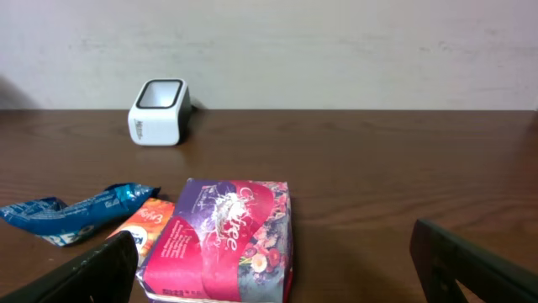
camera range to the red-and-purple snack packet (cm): 21.9
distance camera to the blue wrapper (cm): 27.3
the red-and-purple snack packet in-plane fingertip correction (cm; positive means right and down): (-3.8, 9.8)
